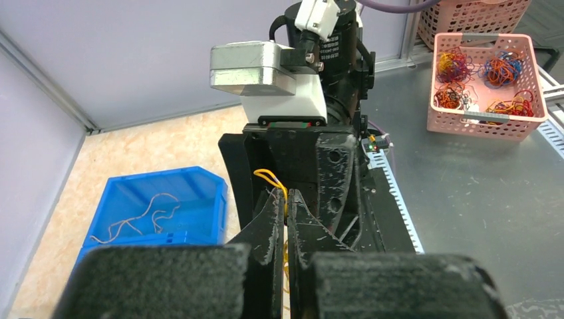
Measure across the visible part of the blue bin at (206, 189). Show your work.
Actual size ≈ 25.3 cm
Edges: (96, 210), (226, 204)
Size in the image = √((226 - 96)² + (210 - 204)²) = 130 px
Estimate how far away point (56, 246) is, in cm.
66.1
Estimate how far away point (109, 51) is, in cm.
75.1
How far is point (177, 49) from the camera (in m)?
0.766
